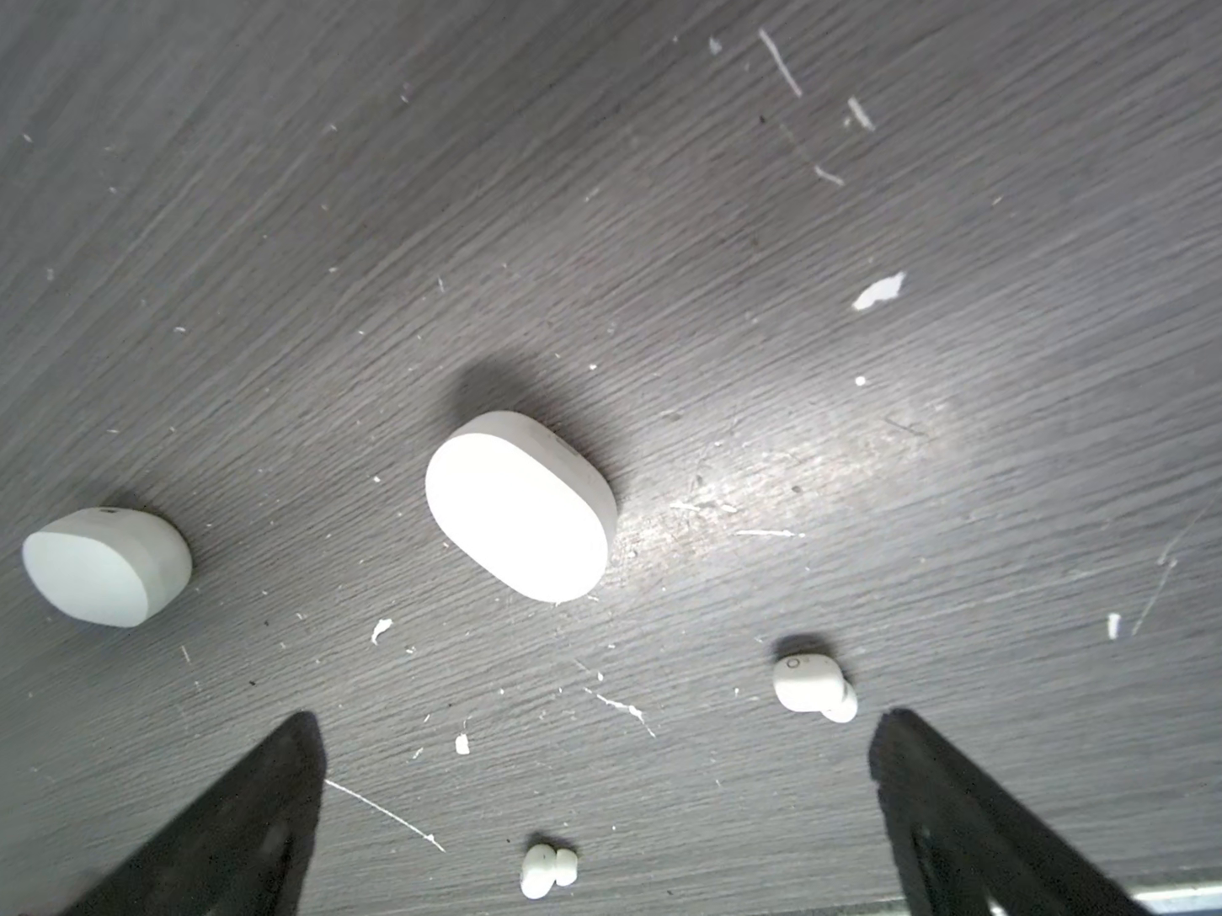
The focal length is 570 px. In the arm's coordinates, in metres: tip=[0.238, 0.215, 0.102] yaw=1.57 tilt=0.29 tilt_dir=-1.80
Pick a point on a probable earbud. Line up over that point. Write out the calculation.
Probable earbud: at (811, 686)
Going straight down, the gripper lands at: (680, 473)
Gap right in the picture ≈ 0.046 m
Gap up in the picture ≈ -0.058 m
Picture right, in the arm's axes = (cos(yaw), sin(yaw)) = (cos(1.57), sin(1.57)) = (0.001, 1.000)
Picture up, in the arm's axes = (-sin(yaw), cos(yaw)) = (-1.000, 0.001)
Move = gap right × picture right + gap up × picture up = 0.046 × (0.001, 1.000) + (-0.058) × (-1.000, 0.001) = (0.058, 0.046) m
Goal = tip + move = (0.238, 0.215) + (0.058, 0.046) = (0.296, 0.261) m
Distance to move = √(0.058² + 0.046²) = 0.074 m
Lined up before the move (within 0.02 m)? 0.074 ≥ 0.02, so no
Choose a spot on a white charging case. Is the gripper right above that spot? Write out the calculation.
White charging case: at (519, 500)
Going straight down, the gripper lands at: (680, 473)
Gap right in the picture ≈ -0.042 m
Gap up in the picture ≈ 0.000 m
Picture right, in the arm's axes = (cos(yaw), sin(yaw)) = (cos(1.57), sin(1.57)) = (0.001, 1.000)
Picture up, in the arm's axes = (-sin(yaw), cos(yaw)) = (-1.000, 0.001)
Move = gap right × picture right + gap up × picture up = -0.042 × (0.001, 1.000) + 0.000 × (-1.000, 0.001) = (0.000, -0.042) m
Goal = tip + move = (0.238, 0.215) + (0.000, -0.042) = (0.238, 0.173) m
Distance to move = √(0.000² + (-0.042)²) = 0.042 m
Lined up (within 0.02 m)? 0.042 ≥ 0.02, so no
